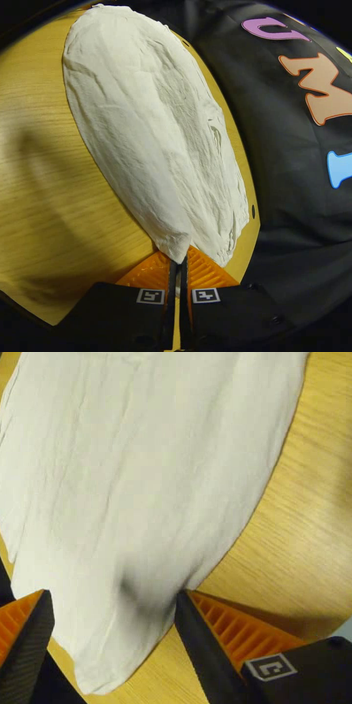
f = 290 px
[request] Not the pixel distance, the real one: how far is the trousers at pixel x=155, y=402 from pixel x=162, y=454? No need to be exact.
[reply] 4 cm
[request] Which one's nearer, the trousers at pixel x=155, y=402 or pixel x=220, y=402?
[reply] pixel x=220, y=402
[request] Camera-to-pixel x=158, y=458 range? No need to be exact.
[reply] 15 cm
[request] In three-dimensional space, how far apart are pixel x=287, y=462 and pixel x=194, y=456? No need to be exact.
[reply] 5 cm
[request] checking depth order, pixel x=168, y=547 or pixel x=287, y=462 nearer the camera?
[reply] pixel x=287, y=462
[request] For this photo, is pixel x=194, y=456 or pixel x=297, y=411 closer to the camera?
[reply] pixel x=297, y=411
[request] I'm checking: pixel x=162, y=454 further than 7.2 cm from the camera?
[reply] yes
